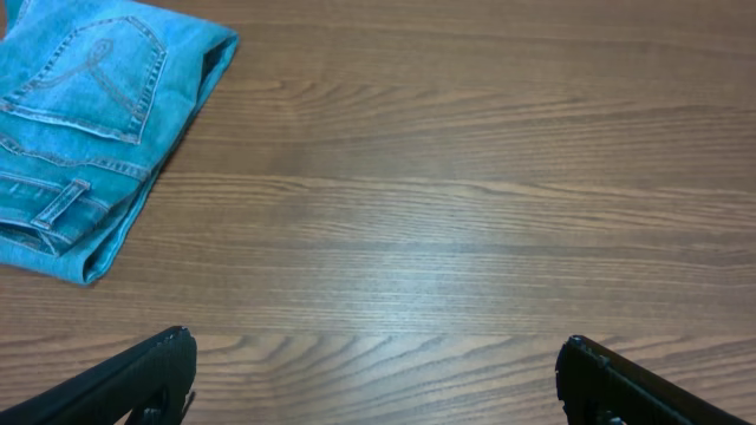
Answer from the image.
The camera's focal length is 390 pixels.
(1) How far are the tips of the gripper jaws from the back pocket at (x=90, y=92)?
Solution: 0.412 m.
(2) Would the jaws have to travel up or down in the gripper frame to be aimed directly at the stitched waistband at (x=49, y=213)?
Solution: Down.
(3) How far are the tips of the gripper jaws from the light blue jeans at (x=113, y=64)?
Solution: 0.420 m.
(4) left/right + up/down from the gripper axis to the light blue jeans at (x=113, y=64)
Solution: 0.260 m left, then 0.040 m up.
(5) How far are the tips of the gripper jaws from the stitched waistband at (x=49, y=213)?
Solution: 0.338 m.
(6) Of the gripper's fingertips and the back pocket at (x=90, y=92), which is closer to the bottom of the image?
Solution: The gripper's fingertips.
